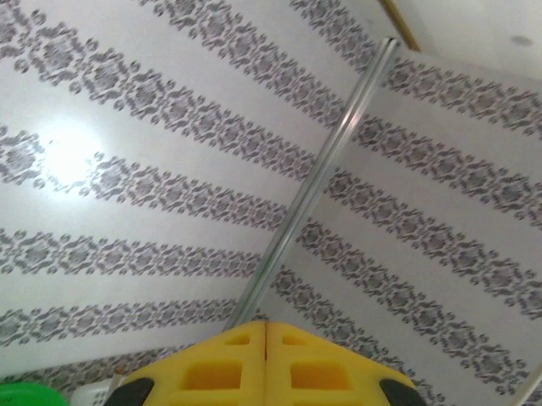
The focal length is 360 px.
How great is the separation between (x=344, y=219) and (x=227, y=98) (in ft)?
1.241

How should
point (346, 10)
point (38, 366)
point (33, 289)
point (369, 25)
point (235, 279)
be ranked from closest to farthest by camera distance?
point (33, 289), point (38, 366), point (346, 10), point (369, 25), point (235, 279)

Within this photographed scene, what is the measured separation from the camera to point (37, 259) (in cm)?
50.8

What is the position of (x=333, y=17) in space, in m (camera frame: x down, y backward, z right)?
(-0.344, -0.675, 0.115)

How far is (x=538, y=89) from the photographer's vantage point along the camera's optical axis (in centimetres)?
62.5

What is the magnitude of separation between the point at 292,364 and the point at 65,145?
491mm

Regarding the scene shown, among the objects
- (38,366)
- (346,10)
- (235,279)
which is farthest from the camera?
(235,279)

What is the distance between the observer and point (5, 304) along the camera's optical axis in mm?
506

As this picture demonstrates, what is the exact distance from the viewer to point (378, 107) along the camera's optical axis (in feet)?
2.626

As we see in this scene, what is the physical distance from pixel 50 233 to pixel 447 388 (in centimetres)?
70.8

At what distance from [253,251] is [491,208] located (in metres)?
0.493

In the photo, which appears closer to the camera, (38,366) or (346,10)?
(38,366)

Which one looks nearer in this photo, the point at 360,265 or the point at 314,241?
the point at 360,265

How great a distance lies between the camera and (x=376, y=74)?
790 millimetres

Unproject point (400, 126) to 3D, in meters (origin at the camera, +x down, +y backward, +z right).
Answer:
(-0.160, -0.764, 0.272)

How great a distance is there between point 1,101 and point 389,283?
0.694m

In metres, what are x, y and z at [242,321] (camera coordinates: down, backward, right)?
(0.302, -0.918, -0.072)

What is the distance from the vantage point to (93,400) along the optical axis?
62.0cm

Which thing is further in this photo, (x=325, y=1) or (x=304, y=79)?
(x=304, y=79)

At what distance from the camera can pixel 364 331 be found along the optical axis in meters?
0.746

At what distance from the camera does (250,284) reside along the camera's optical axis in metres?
0.905

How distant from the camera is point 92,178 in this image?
51.0 centimetres

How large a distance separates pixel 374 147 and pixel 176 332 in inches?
23.75
